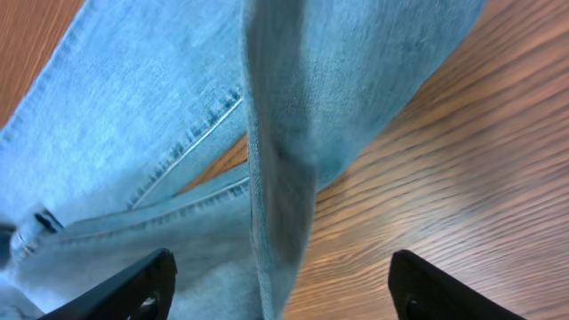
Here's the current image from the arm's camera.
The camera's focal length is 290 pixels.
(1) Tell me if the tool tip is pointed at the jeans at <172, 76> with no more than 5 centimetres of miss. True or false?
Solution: False
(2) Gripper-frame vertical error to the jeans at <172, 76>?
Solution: Up: 3.6 centimetres
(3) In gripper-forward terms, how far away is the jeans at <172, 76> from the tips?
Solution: 16.3 centimetres
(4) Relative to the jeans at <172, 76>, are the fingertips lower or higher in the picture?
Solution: Lower
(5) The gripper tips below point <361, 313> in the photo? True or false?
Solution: False
